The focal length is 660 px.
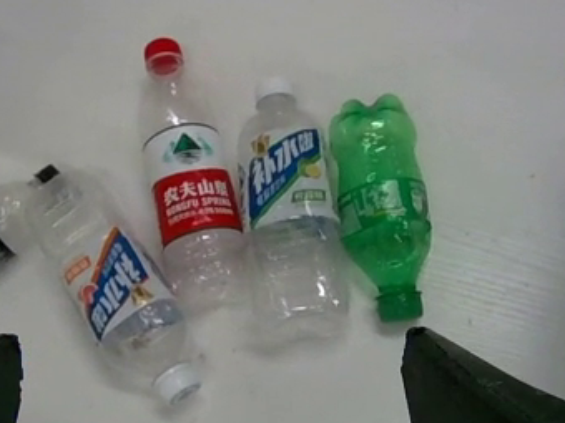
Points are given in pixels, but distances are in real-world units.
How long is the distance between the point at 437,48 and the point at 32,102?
365 millimetres

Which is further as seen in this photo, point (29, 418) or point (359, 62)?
point (359, 62)

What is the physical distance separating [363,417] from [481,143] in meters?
0.23

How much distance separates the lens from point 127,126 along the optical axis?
0.58 metres

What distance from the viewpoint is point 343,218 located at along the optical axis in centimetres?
46.9

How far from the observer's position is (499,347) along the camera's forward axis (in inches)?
17.91

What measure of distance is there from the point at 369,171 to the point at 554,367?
0.592ft

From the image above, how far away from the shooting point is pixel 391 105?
18.79 inches

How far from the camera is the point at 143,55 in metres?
0.56

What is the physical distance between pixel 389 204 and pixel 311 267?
0.07 m

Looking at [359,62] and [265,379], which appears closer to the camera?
[265,379]

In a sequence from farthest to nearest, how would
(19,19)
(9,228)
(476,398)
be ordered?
(19,19)
(9,228)
(476,398)

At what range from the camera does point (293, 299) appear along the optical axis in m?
0.45

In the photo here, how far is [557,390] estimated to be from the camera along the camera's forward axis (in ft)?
1.44

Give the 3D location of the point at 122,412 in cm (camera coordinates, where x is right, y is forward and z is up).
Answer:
(-12.1, 48.0, -15.2)

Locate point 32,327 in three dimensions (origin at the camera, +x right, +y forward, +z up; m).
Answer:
(-0.205, 0.519, -0.095)

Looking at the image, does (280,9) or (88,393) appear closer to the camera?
(88,393)

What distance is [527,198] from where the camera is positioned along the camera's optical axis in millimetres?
493

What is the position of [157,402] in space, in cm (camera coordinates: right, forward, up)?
(-9.4, 47.8, -14.3)

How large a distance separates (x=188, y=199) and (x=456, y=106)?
0.732 ft

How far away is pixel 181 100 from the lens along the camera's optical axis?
1.893 ft

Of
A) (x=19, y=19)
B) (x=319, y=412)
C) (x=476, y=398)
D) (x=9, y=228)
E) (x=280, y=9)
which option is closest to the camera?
(x=476, y=398)

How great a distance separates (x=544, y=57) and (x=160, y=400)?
39.7 cm
